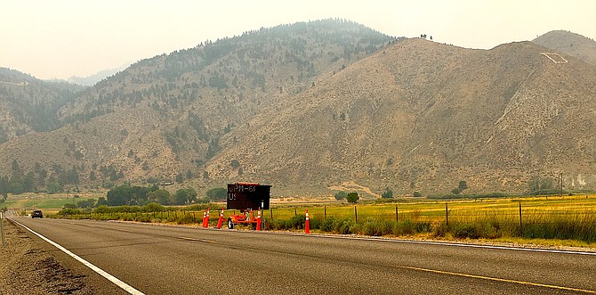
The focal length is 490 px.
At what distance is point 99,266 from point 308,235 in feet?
38.2

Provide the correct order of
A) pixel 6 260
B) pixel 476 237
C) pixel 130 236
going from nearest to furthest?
1. pixel 6 260
2. pixel 476 237
3. pixel 130 236

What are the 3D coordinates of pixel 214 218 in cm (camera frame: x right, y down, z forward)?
(-785, 671, 4609)

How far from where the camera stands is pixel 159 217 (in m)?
63.9

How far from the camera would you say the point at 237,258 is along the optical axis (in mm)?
13914

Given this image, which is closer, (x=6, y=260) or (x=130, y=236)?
(x=6, y=260)

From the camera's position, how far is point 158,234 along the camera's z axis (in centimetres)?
2606

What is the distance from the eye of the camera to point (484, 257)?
12.6m

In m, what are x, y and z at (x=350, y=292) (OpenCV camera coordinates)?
(0.91, 2.48, 8.37)

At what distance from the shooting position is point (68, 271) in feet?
41.3

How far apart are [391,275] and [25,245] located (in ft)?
64.7

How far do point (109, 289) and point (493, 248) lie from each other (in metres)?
11.0

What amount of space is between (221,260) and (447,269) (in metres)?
6.06

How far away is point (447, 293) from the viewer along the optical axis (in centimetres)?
804

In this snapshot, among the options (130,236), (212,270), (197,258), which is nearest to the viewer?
(212,270)

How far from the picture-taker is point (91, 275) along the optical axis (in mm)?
11555

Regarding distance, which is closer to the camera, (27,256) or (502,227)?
(27,256)

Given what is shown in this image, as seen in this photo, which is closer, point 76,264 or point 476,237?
point 76,264

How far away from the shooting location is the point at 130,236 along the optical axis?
25250mm

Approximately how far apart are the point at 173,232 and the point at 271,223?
265 inches

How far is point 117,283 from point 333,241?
33.8 feet

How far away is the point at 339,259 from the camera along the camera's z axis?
1278 cm

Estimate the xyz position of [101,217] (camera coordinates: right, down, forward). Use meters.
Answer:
(-30.82, 10.90, 76.75)
